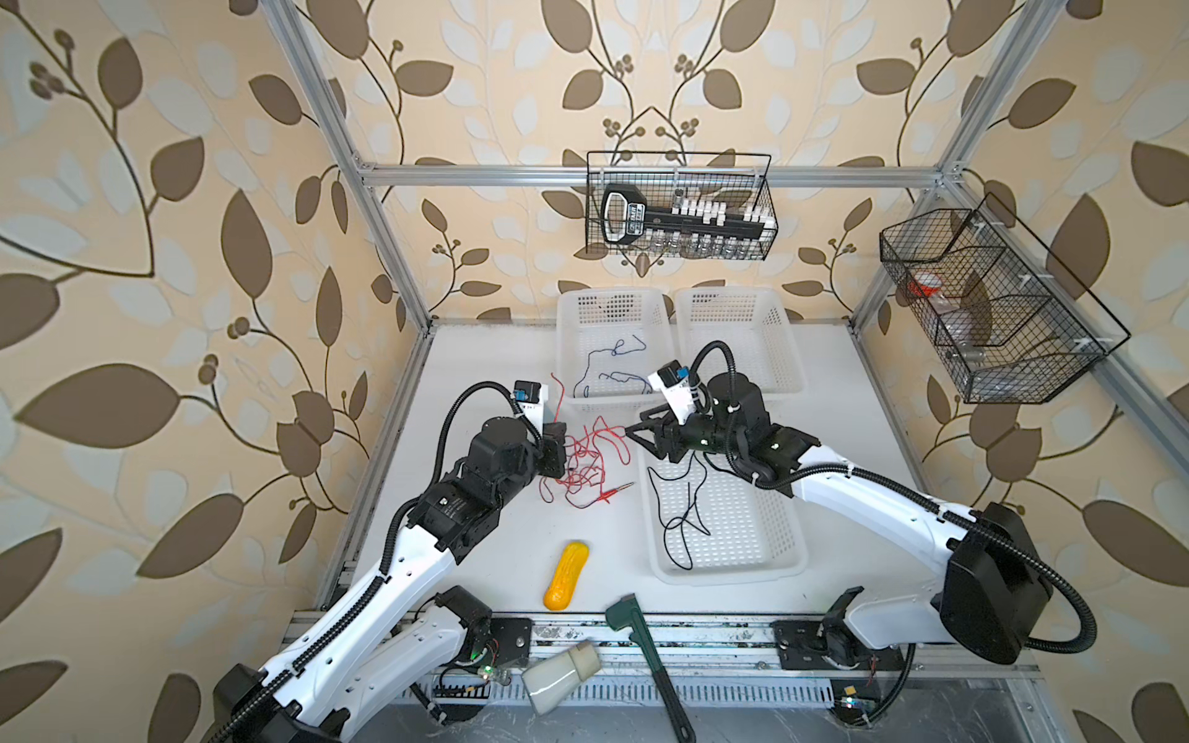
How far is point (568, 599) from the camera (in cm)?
78.4
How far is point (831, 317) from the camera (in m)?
1.247
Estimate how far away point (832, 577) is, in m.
0.848
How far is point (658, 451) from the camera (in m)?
0.705
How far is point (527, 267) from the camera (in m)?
1.129
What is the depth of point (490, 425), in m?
0.562
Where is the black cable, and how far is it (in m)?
(691, 499), 0.906 m
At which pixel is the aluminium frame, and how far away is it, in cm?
(526, 641), 75.2 cm
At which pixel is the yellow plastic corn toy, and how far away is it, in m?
(572, 563), 0.803 m
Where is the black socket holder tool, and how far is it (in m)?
(625, 215), 0.851 m
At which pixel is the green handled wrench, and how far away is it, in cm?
(626, 612), 77.5 cm
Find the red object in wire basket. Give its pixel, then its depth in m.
(929, 283), 0.817 m
